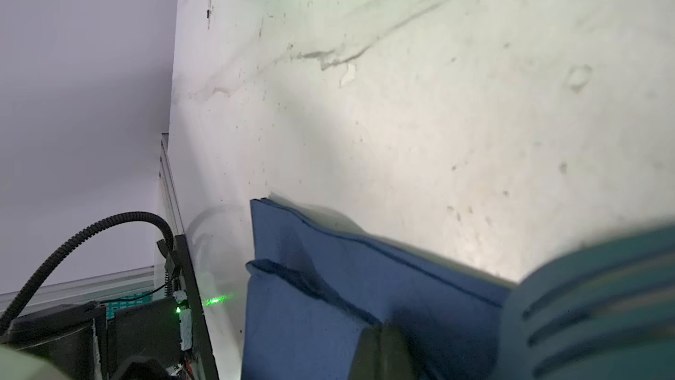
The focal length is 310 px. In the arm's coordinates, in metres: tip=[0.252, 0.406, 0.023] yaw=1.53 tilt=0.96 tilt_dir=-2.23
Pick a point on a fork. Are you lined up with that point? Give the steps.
Fork: at (662, 308)
Going straight down, the gripper lands at: (392, 334)
Offset right in the image ≈ 0.065 m
Offset up in the image ≈ 0.028 m
Image right, in the arm's axes = (cos(yaw), sin(yaw)) = (cos(1.53), sin(1.53)) = (0.041, 0.999)
Image up, in the arm's axes = (-sin(yaw), cos(yaw)) = (-0.999, 0.041)
Move = offset right × image right + offset up × image up = 0.065 × (0.041, 0.999) + 0.028 × (-0.999, 0.041) = (-0.025, 0.066) m
Goal = tip + move = (0.252, 0.406) + (-0.025, 0.066) = (0.227, 0.472) m
Distance to move = √((-0.025)² + 0.066²) = 0.071 m
Lined up (within 0.02 m)? 0.071 ≥ 0.02, so no
